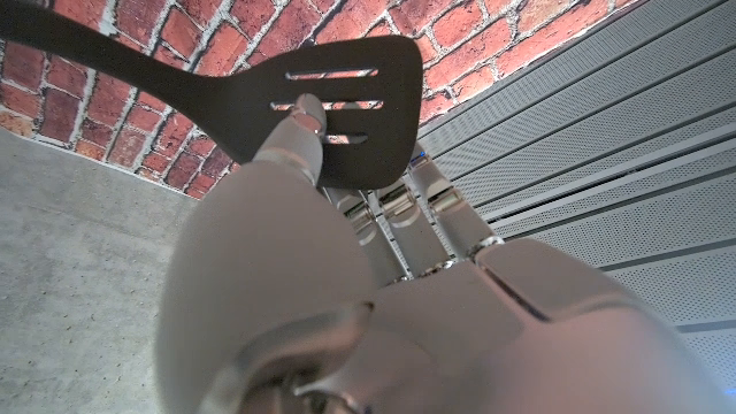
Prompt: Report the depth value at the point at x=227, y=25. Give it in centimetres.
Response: The camera is 51.5 cm from the point at x=227, y=25.

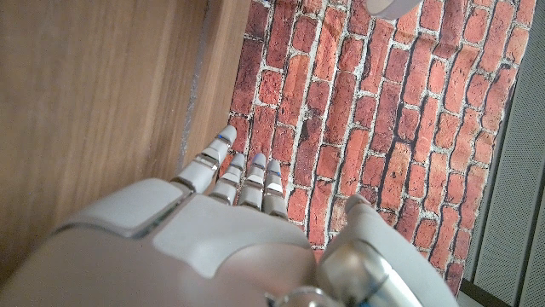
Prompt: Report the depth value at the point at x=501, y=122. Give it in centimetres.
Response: The camera is 60.3 cm from the point at x=501, y=122.

